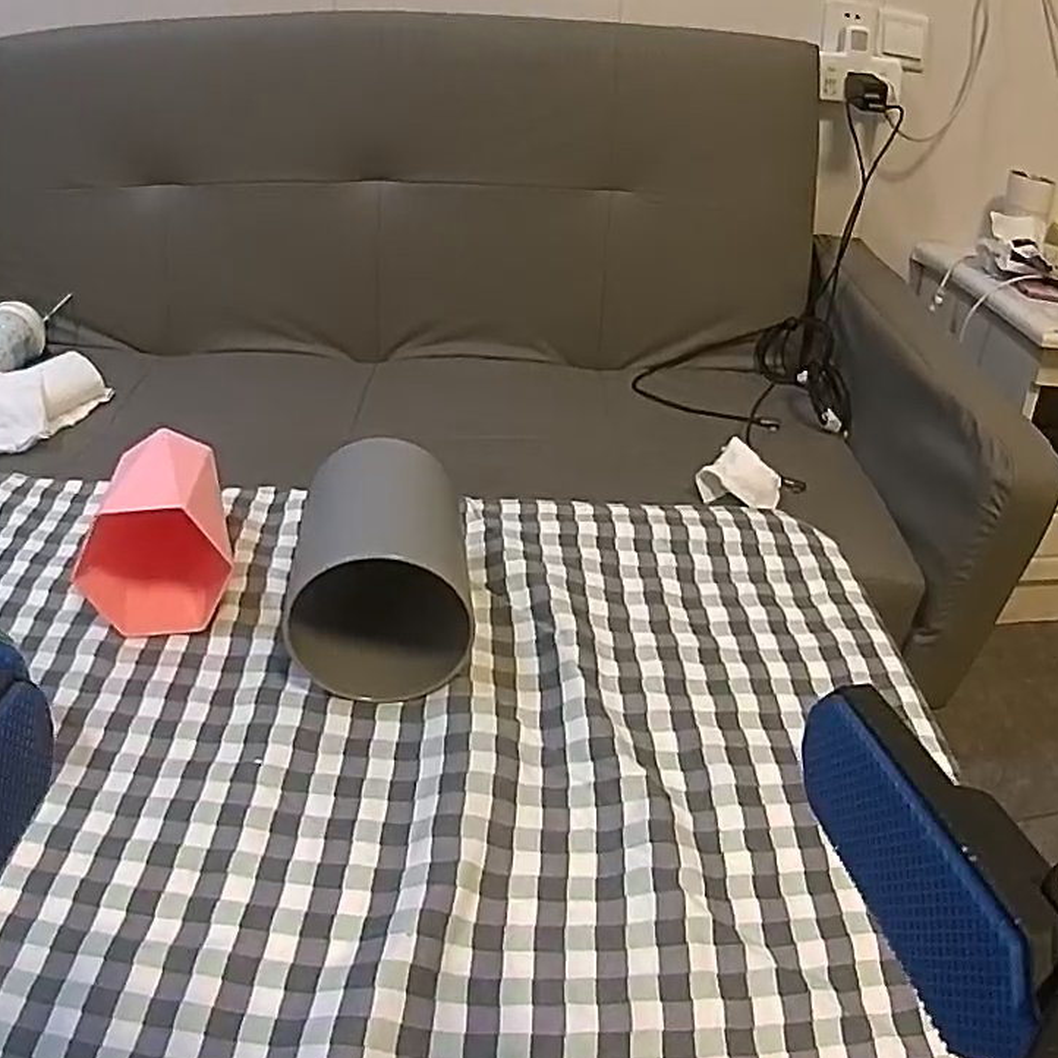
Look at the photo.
1. To get the pink hexagonal cup at (151, 564) more centred, should the arm rotate the camera a bit left?
yes
2. If the pink hexagonal cup at (151, 564) were in the middle of the frame, which direction, left or right, would the camera turn to put the smooth grey plastic cup at (378, 611) there instead?
right
